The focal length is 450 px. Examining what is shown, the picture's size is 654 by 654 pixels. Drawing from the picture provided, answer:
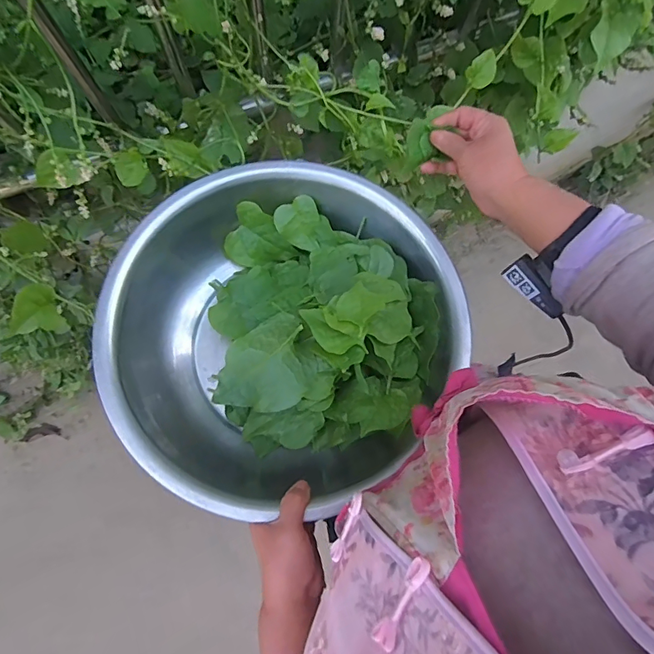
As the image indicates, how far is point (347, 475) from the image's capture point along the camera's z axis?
20.39 inches

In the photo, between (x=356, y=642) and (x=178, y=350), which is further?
(x=178, y=350)

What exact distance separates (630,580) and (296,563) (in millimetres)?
251

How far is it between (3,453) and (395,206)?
140.0cm

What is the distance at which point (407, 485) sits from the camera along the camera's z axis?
303mm

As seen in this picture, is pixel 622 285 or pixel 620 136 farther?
pixel 620 136

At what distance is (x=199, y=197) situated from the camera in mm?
484

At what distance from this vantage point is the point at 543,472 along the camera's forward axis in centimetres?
24.7

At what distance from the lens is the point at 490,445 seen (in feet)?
0.988

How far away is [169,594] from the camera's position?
55.27 inches

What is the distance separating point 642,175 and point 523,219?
1384 millimetres

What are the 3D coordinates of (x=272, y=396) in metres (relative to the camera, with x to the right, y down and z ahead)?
(-0.055, 0.070, 0.453)

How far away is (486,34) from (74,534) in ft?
5.224

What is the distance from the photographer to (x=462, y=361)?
443 mm

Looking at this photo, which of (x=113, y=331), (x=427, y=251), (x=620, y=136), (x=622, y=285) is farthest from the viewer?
(x=620, y=136)

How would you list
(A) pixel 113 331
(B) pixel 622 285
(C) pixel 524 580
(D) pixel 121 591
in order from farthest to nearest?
(D) pixel 121 591
(A) pixel 113 331
(B) pixel 622 285
(C) pixel 524 580

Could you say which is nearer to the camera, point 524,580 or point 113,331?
point 524,580

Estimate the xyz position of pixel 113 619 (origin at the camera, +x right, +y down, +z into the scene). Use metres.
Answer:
(-0.654, 0.898, 1.365)

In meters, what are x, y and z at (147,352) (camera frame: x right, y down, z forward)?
(-0.194, 0.028, 0.482)

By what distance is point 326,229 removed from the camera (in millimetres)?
528

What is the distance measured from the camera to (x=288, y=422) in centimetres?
46.6

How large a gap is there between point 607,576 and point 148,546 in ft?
4.949

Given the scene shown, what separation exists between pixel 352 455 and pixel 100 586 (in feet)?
4.205
